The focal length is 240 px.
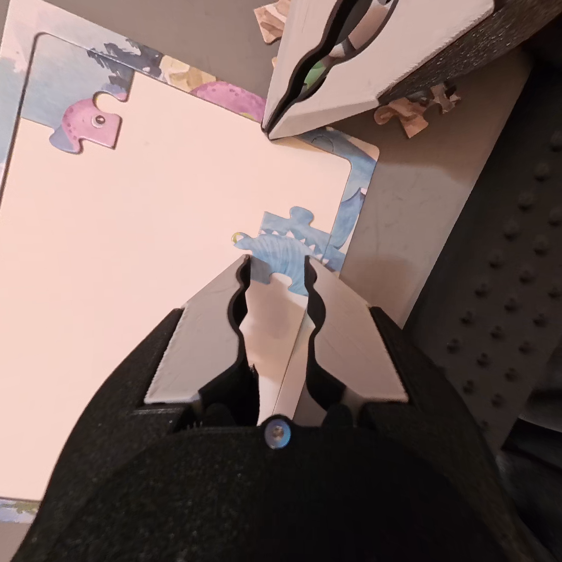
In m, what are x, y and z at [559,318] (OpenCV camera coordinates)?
(0.195, 0.026, 0.165)

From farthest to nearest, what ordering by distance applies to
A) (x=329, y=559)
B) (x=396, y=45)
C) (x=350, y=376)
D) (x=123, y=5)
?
(x=123, y=5) > (x=396, y=45) > (x=350, y=376) > (x=329, y=559)

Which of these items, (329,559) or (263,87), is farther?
(263,87)

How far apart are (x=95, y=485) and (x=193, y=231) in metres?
0.126

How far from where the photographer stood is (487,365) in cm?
16.5

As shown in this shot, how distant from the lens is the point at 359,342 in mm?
79

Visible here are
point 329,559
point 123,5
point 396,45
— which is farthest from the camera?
point 123,5

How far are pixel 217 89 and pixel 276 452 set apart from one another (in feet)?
0.590

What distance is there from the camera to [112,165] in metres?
0.138

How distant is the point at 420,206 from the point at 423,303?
7.0 centimetres

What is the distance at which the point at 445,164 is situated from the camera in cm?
16.9

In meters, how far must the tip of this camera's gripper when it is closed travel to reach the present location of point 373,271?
0.070

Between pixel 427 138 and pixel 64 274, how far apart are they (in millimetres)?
251

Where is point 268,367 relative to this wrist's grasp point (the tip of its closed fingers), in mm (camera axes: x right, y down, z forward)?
(-9, 76, 15)

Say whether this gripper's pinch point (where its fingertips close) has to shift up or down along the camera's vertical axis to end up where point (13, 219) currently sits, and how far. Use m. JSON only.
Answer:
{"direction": "up", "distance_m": 0.020}

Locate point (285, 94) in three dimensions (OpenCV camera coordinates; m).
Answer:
(0.002, -0.095, 0.120)

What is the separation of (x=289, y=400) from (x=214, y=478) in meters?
0.139

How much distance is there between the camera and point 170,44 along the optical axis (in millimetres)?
134

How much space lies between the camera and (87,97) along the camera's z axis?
131mm

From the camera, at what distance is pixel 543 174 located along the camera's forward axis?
158 millimetres

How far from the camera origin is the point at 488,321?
0.164m

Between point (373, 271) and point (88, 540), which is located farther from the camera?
point (373, 271)

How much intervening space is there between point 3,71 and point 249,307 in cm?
18.3

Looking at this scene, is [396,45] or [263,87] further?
[263,87]

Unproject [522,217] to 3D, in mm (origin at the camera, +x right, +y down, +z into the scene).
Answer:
(164, -43, 160)

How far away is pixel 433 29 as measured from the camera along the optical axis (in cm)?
8.6

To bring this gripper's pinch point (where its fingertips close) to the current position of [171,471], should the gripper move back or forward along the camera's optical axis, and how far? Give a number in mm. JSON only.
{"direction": "back", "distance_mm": 107}
